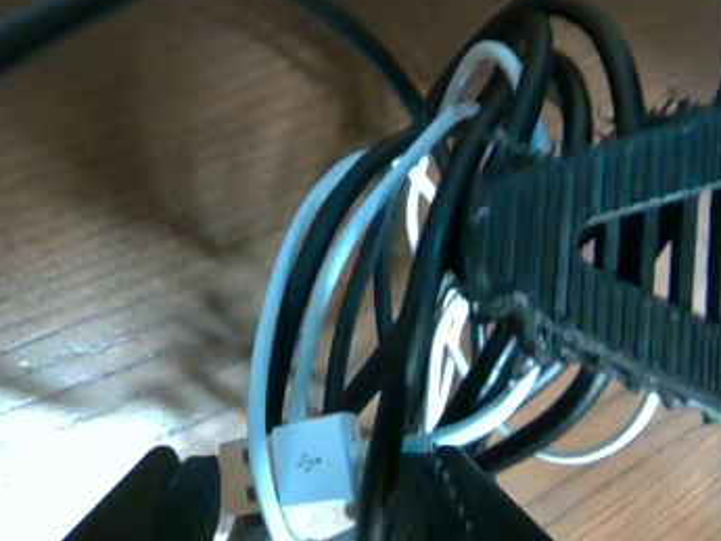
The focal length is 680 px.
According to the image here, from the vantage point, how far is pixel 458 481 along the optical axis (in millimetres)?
83

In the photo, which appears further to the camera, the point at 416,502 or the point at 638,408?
the point at 638,408

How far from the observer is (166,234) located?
17.7cm

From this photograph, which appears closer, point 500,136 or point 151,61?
point 500,136

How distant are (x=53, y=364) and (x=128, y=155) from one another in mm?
57

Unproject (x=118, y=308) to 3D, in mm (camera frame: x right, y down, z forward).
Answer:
(-64, 10, 173)

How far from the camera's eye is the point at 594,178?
9.2 centimetres

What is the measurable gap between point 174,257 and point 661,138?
126mm

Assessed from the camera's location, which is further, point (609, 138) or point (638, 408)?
point (638, 408)

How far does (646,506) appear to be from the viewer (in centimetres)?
27.3

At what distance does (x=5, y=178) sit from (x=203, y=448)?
89 millimetres

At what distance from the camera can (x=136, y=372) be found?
0.177m

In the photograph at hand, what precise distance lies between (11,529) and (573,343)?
15.0 centimetres

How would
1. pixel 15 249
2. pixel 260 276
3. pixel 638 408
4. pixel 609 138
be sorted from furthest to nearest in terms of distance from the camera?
1. pixel 638 408
2. pixel 260 276
3. pixel 15 249
4. pixel 609 138

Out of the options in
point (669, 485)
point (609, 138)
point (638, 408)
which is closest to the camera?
point (609, 138)

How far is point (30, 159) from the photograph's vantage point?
15.9 cm

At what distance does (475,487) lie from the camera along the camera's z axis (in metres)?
0.082

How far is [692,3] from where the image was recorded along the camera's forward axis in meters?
0.255

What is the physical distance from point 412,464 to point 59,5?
0.137m

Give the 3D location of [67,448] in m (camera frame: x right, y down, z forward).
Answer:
(-0.076, 0.046, 0.171)

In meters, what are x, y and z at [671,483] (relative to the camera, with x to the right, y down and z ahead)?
(0.121, 0.083, 0.278)

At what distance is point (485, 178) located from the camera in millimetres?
96

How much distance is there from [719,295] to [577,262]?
0.060 feet
